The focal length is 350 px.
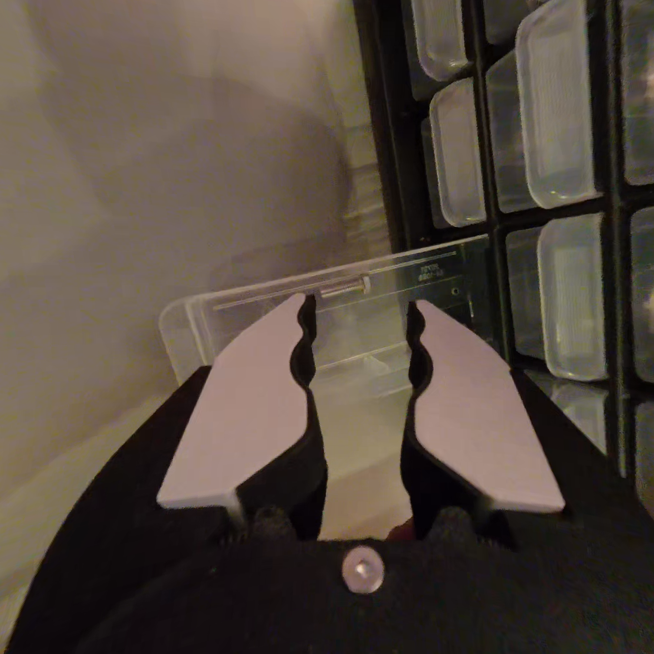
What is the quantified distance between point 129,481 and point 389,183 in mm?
185

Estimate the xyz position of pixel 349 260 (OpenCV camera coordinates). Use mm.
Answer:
(13, -36, 188)

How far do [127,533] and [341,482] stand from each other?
15.7 cm

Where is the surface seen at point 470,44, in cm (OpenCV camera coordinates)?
(5.5, -10.7, 12.8)

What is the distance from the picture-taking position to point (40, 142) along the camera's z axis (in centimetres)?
14.2

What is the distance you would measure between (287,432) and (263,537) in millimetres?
21

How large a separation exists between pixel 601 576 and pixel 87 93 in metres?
0.206

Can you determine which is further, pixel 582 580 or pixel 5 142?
pixel 5 142

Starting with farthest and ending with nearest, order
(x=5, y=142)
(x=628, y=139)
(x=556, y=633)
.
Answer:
(x=5, y=142) → (x=628, y=139) → (x=556, y=633)

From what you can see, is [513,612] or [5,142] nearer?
[513,612]

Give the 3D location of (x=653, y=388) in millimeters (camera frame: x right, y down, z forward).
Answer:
(102, 19, 99)

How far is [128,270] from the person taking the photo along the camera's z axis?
0.155 metres

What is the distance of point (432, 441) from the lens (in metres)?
0.071

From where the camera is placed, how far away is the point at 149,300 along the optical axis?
159 mm

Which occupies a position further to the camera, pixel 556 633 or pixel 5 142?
pixel 5 142

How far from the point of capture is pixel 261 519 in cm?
5.9

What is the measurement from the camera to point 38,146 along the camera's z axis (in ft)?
0.464

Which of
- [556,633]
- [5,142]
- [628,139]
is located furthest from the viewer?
[5,142]

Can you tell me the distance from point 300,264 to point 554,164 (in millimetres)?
115

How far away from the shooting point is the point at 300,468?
0.070 meters

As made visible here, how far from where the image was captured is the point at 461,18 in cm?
12.9

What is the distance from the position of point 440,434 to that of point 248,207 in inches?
5.44

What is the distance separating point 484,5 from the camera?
0.123m
